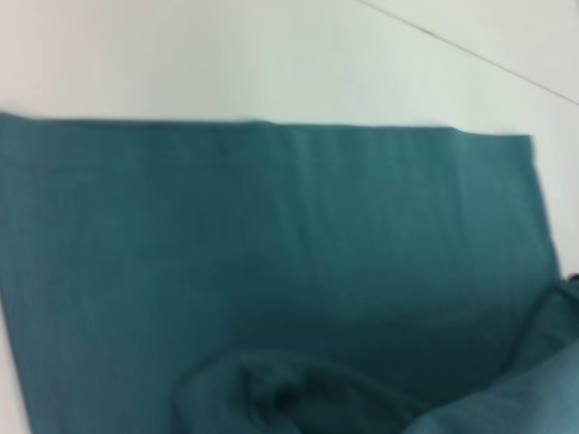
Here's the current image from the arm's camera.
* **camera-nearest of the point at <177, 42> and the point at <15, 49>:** the point at <15, 49>
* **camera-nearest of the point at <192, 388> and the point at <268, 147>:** the point at <192, 388>
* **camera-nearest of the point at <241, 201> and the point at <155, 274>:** the point at <155, 274>
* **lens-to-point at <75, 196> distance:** 10 inches
